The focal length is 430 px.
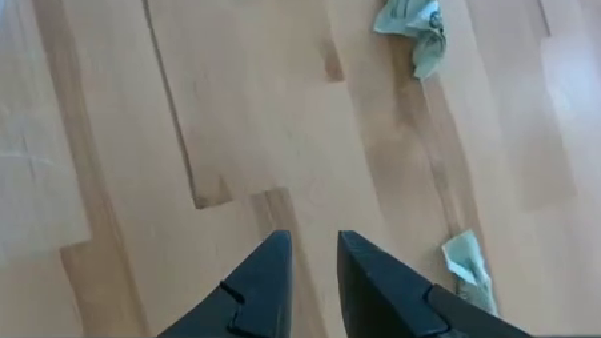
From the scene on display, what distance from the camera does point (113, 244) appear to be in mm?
176

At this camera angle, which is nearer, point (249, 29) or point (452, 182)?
point (249, 29)

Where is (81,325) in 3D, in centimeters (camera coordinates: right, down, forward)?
(-8.8, 6.3, 16.8)

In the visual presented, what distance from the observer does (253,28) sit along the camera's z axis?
0.21m

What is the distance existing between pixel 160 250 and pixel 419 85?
15.5cm

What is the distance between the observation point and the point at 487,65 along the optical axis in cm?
25.3

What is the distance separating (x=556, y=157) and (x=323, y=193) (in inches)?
5.96

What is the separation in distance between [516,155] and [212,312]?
234mm

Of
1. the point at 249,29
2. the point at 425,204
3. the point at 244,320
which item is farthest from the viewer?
the point at 425,204

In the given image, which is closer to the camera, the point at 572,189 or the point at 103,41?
the point at 103,41

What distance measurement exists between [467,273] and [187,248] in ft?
0.46

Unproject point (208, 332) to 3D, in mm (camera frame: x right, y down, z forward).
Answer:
(-13, 23, 59)

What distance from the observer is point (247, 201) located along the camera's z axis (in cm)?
19.7

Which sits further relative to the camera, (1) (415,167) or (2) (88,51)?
(1) (415,167)

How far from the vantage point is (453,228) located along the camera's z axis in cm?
23.3

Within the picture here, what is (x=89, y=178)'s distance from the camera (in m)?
0.18

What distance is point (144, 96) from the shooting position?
0.614ft

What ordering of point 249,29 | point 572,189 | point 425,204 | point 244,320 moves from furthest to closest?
1. point 572,189
2. point 425,204
3. point 249,29
4. point 244,320

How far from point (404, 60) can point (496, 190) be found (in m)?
0.09

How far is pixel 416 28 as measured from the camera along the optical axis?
0.22 meters

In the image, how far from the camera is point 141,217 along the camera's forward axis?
0.594 ft

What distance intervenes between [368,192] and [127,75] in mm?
125

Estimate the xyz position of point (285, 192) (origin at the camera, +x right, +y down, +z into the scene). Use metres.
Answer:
(-0.007, 0.011, 0.204)
